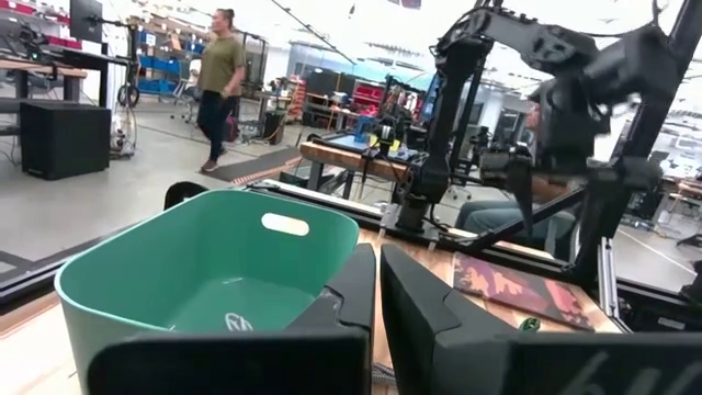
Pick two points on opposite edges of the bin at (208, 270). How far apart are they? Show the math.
Physical size ~ 28.0 cm
Opposite edges: (65, 318), (356, 225)
Size in the image = sqrt((356 - 65)**2 + (318 - 225)**2) = 305 px
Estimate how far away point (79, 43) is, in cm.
338.0
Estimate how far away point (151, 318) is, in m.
0.330
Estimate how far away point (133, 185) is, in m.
3.017
